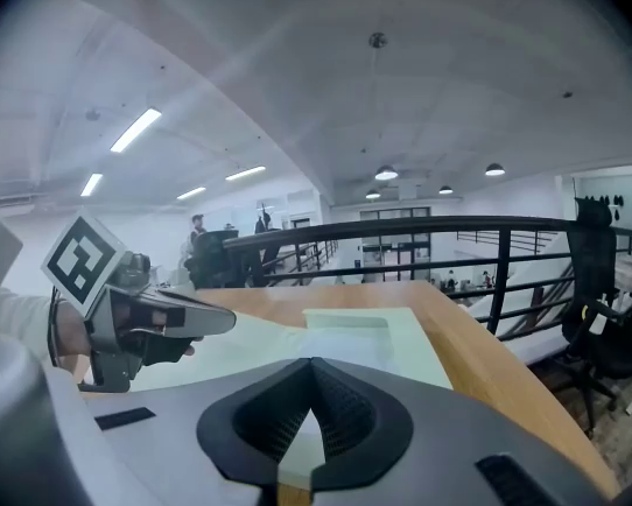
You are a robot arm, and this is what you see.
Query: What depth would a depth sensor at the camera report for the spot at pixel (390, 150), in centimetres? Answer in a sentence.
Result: Seen from the camera, the spot at pixel (390, 150) lies at a depth of 417.4 cm.
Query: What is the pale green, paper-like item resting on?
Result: The wooden table
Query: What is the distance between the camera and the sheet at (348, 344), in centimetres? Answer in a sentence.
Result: The sheet at (348, 344) is at a depth of 31.8 cm.
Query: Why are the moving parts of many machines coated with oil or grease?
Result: Lubrication reduces friction and wear between the parts.
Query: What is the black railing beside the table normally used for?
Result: It keeps people from falling over an edge.
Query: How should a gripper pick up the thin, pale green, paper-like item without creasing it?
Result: Gently, by one edge
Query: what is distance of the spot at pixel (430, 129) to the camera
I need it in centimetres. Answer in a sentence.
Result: Along the camera's viewing axis, the spot at pixel (430, 129) is 333.1 cm out.
